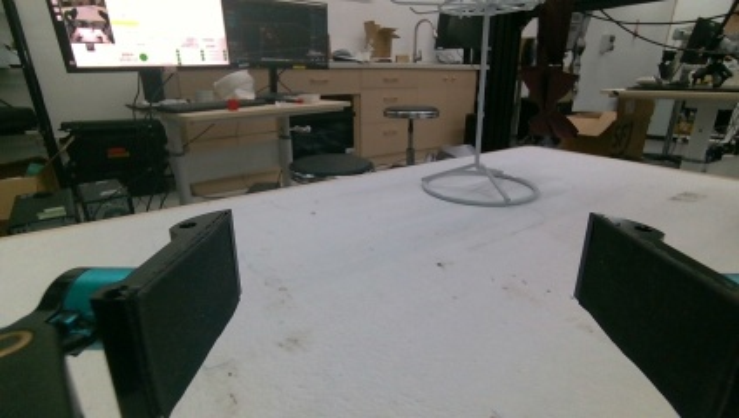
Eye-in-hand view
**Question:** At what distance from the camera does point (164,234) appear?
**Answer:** Approximately 36.7cm

